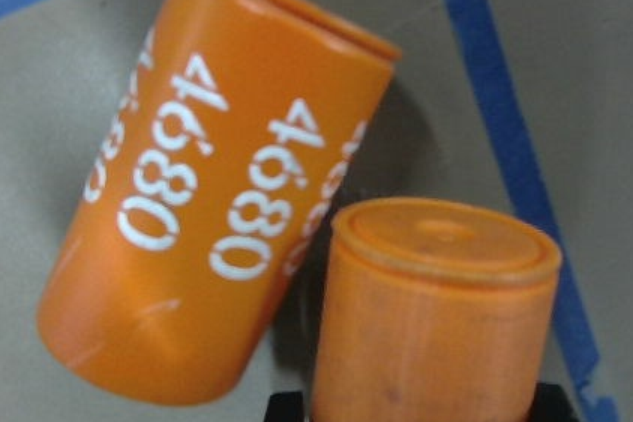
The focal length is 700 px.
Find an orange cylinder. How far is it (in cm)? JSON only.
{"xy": [438, 299], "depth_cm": 12.4}
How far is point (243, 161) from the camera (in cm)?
12.3
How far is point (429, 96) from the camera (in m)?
0.169
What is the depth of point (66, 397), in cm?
17.6
